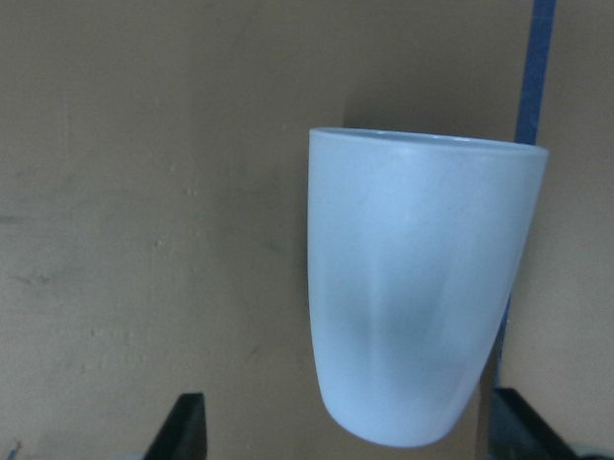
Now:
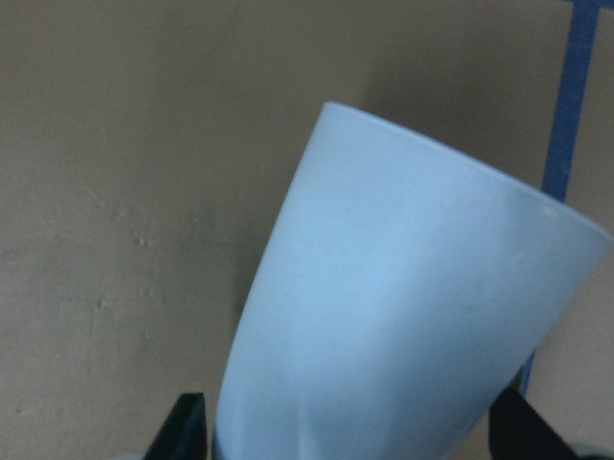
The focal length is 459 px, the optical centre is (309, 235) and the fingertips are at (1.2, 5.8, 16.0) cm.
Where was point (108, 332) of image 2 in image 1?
[163, 266]
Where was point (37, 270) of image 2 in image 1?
[105, 217]
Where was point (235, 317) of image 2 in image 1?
[267, 253]
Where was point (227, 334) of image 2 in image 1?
[261, 267]
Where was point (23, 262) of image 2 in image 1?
[94, 210]
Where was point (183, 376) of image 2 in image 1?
[225, 302]
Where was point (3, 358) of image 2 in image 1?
[79, 289]
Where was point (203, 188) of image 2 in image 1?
[237, 145]
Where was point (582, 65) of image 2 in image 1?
[545, 34]
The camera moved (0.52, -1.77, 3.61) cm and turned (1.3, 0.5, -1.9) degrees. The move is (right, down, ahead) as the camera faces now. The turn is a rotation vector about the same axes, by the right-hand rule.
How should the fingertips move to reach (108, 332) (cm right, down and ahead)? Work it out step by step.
Same point in image 1: (163, 266)
Lens distortion: small
Without the rotation = (163, 266) rotated by (-1.3, -0.5, 1.9) degrees = (157, 272)
Parallax in y = 272 - 332 = -60 px
Pixels from centre = 272 - 235 = 37 px
Depth = (focal length * move down - pixels from centre * move ahead) / parallax = (459 * (-1.77) - 37 * 3.61) / (-60) = (-812.43 - 133.57) / (-60) = -946 / (-60) = 15.8 cm
Right of the camera = (x - centre x) * depth / focal length = (108 - 309) * 15.8 / 459 = -6.9 cm
Down from the camera = (y - centre y) * depth / focal length = (332 - 235) * 15.8 / 459 = 3.3 cm
From the fingertips = (right, down, depth) - fingertips = (-6.9, 3.3, 15.8) - (1.2, 5.8, 16.0) = (-8.1, -2.5, -0.2) cm
Between the fingers? no
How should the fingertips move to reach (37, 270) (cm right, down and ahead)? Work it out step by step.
Same point in image 1: (105, 217)
Lens distortion: small
Without the rotation = (105, 217) rotated by (-1.3, -0.5, 1.9) degrees = (101, 221)
Parallax in x = 101 - 37 = 64 px
Pixels from centre = 101 - 309 = -208 px
Depth = (focal length * move right - pixels from centre * move ahead) / parallax = (459 * 0.52 - (-208) * 3.61) / 64 = (238.68 - (-750.88)) / 64 = 989.56 / 64 = 15.5 cm
Right of the camera = (x - centre x) * depth / focal length = (37 - 309) * 15.5 / 459 = -9.2 cm
Down from the camera = (y - centre y) * depth / focal length = (270 - 235) * 15.5 / 459 = 1.2 cm
From the fingertips = (right, down, depth) - fingertips = (-9.2, 1.2, 15.5) - (1.2, 5.8, 16.0) = (-10.4, -4.6, -0.5) cm
Between the fingers? no
